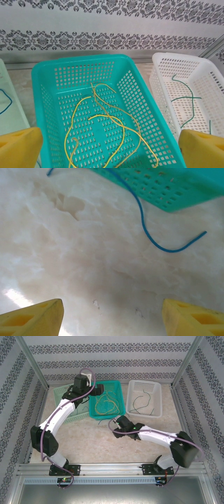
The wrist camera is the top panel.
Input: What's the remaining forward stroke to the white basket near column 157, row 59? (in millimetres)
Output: I'd say 375 millimetres.
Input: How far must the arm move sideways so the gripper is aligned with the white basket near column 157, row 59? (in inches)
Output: For the white basket near column 157, row 59: 6.1 inches right.
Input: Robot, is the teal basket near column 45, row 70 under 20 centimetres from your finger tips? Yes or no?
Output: No
